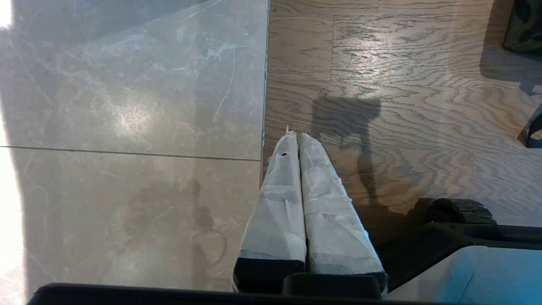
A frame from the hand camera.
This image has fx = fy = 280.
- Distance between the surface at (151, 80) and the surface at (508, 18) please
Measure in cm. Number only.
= 71.4
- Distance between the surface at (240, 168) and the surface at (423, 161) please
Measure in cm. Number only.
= 38.2
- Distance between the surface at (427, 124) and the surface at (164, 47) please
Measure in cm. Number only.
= 56.1
